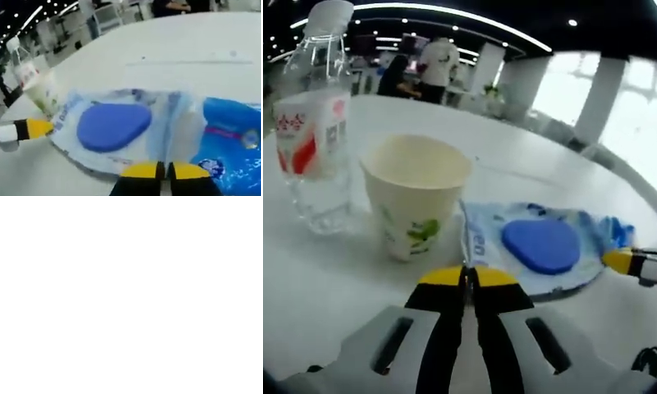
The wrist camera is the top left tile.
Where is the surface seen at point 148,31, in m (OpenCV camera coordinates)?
(0.063, -0.275, 0.595)

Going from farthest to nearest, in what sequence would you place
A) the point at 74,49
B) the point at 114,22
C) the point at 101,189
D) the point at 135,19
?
the point at 74,49
the point at 135,19
the point at 114,22
the point at 101,189

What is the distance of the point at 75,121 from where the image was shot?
224 millimetres

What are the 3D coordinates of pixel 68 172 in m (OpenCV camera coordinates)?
(-0.078, 0.086, 0.160)

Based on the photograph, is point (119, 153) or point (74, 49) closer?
point (119, 153)

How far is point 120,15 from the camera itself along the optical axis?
261.4 cm

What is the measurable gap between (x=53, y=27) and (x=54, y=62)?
1142mm

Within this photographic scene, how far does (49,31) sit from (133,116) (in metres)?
4.988

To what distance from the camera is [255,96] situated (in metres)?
0.143

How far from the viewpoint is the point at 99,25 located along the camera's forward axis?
2680mm

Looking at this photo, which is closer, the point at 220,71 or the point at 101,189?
the point at 101,189

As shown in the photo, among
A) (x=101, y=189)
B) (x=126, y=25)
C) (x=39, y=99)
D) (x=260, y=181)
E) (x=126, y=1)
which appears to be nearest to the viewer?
(x=260, y=181)

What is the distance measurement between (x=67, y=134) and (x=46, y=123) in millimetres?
37

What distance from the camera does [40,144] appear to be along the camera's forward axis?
0.223 metres

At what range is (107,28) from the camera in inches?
105.64

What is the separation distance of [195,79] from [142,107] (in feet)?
0.314

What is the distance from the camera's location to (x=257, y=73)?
0.171m

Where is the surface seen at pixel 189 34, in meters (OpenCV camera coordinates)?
(0.164, -0.187, 0.403)

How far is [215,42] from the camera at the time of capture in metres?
0.305

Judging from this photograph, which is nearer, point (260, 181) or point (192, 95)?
point (260, 181)

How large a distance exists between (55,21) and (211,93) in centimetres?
509.1

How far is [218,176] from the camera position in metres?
0.092

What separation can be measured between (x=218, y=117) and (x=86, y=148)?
0.144 metres
